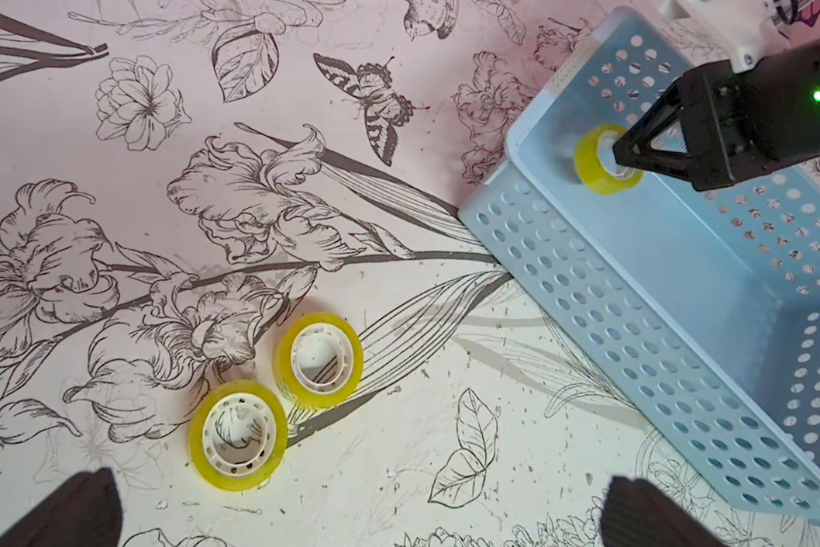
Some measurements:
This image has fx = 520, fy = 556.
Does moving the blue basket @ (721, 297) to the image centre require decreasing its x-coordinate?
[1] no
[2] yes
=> 2
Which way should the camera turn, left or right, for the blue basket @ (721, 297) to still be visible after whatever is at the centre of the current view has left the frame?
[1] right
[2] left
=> 1
